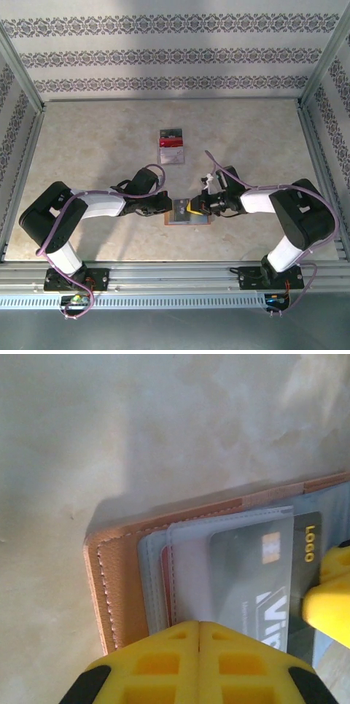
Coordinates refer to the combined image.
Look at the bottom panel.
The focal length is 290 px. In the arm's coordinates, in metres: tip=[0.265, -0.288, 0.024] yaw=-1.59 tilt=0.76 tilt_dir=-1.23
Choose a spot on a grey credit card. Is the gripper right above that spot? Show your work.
Grey credit card: at (260, 573)
Where the gripper would land: (176, 621)
Gap right in the image ≈ 0.027 m
Gap up in the image ≈ 0.016 m
Image right, in the arm's axes = (cos(yaw), sin(yaw)) = (cos(-1.59), sin(-1.59)) = (-0.019, -1.000)
Image up, in the arm's axes = (-sin(yaw), cos(yaw)) = (1.000, -0.019)
Move = gap right × image right + gap up × image up = 0.027 × (-0.019, -1.000) + 0.016 × (1.000, -0.019) = (0.015, -0.027) m
Target = tip + move = (0.265, -0.288) + (0.015, -0.027) = (0.280, -0.315) m
Length of the move = √(0.015² + (-0.027)²) = 0.031 m
Lined up (within 0.02 m)? 0.031 ≥ 0.02, so no
